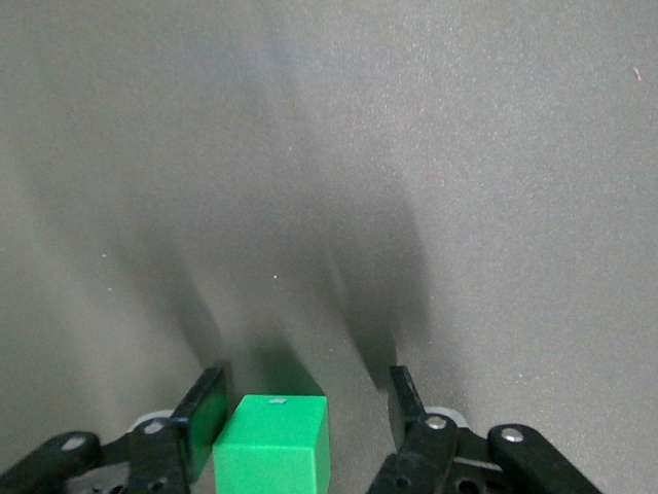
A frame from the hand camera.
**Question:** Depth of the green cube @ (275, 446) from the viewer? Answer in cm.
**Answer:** about 12.5 cm

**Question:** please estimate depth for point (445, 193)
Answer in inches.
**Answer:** about 5.6 in

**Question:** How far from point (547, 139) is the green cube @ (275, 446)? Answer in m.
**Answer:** about 0.136 m

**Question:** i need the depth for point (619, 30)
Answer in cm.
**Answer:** about 13.0 cm

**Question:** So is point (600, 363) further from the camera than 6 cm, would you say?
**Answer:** yes

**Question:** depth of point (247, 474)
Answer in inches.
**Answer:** about 4.9 in

